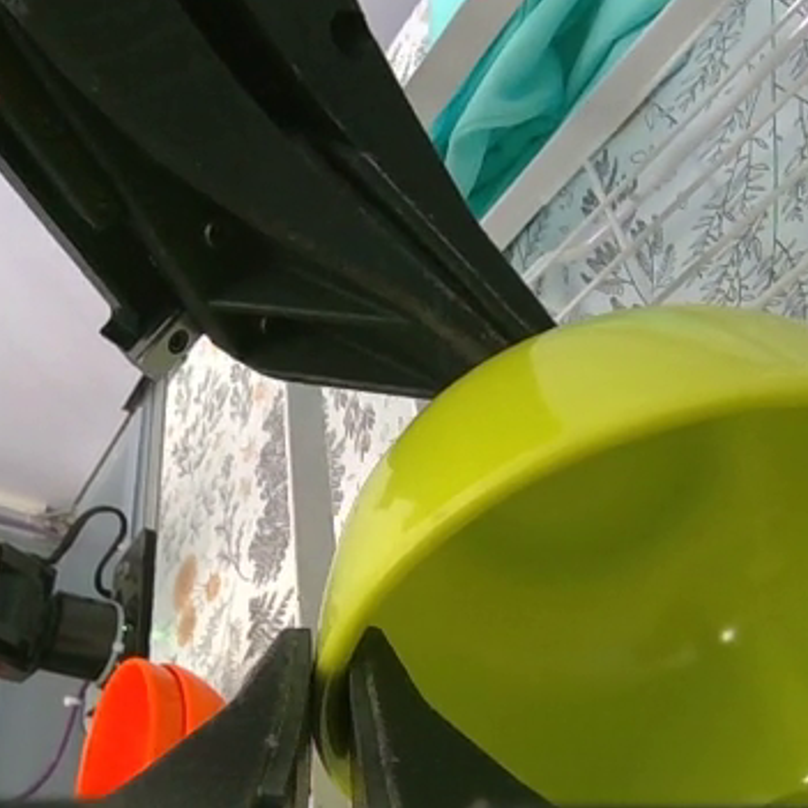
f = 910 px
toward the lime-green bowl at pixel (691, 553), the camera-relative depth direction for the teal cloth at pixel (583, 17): closer
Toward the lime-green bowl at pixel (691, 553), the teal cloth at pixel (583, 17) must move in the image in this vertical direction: down.
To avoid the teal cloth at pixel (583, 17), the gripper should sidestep left.
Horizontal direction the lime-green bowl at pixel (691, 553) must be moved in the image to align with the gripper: left.
